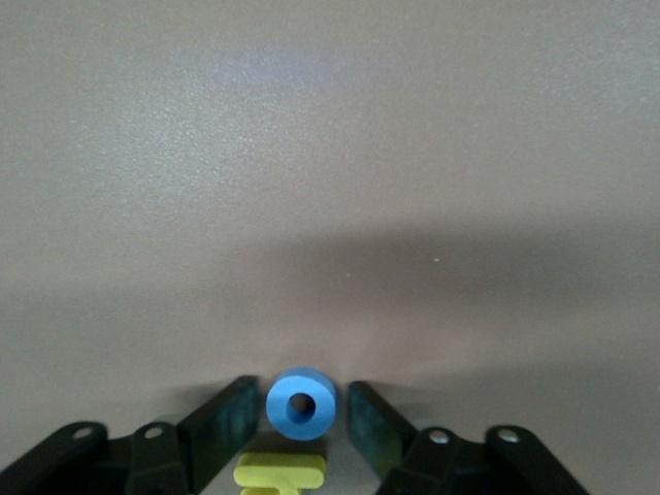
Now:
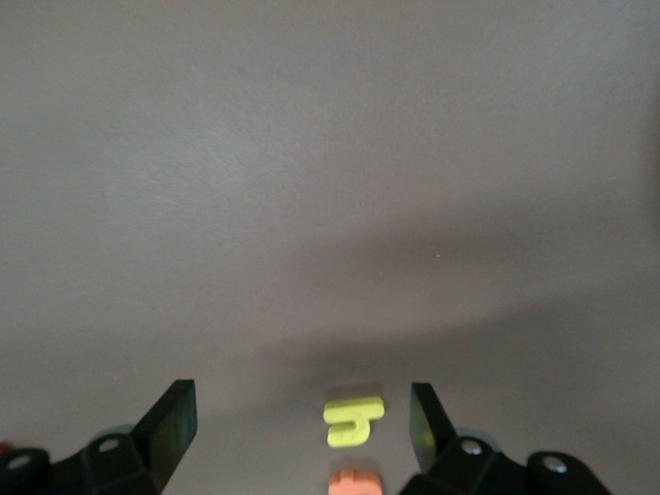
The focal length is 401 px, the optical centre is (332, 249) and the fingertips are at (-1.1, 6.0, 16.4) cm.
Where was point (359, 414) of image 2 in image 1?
[286, 479]
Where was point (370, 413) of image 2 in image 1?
[303, 480]
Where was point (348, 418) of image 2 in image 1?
[269, 483]
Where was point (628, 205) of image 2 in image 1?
out of view
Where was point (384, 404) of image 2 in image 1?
[324, 468]
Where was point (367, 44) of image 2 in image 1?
out of view
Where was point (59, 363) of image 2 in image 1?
out of view
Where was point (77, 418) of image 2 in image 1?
out of view
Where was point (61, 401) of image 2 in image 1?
out of view
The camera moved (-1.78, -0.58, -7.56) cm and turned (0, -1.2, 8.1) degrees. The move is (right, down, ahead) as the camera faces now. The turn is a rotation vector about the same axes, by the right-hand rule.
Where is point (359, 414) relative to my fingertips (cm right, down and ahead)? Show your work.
Match in image 1: (286, 479)
Lens distortion: small
With the camera's turn undone = (286, 479) rotated by (0, 1.2, -8.1) degrees = (327, 482)
Disparity in y = 482 - 414 = 68 px
Pixels from centre = 482 - 249 = 233 px
Depth = (focal length × move down - pixels from centre × move ahead) / disparity = (401 × (-0.58) - 233 × (-7.56)) / 68 = (-232.58 - (-1761.48)) / 68 = 1528.9 / 68 = 22.5 cm
Right of the camera = (x - centre x) × depth / focal length = (359 - 332) × 22.5 / 401 = 1.5 cm
Down from the camera = (y - centre y) × depth / focal length = (414 - 249) × 22.5 / 401 = 9.3 cm
From the fingertips = (right, down, depth) - fingertips = (1.5, 9.3, 22.5) - (-1.1, 6.0, 16.4) = (2.6, 3.3, 6.1) cm
Between the fingers? no
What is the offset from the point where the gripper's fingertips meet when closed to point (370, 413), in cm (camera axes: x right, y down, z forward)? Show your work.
Match in image 1: (303, 480)
Lens distortion: small
With the camera's turn undone = (303, 480) rotated by (0, 1.2, -8.1) degrees = (344, 481)
Disparity in y = 481 - 413 = 68 px
Pixels from centre = 481 - 249 = 232 px
Depth = (focal length × move down - pixels from centre × move ahead) / disparity = (401 × (-0.58) - 232 × (-7.56)) / 68 = (-232.58 - (-1753.92)) / 68 = 1521.34 / 68 = 22.4 cm
Right of the camera = (x - centre x) × depth / focal length = (370 - 332) × 22.4 / 401 = 2.1 cm
Down from the camera = (y - centre y) × depth / focal length = (413 - 249) × 22.4 / 401 = 9.2 cm
From the fingertips = (right, down, depth) - fingertips = (2.1, 9.2, 22.4) - (-1.1, 6.0, 16.4) = (3.2, 3.2, 6.0) cm
Between the fingers? no
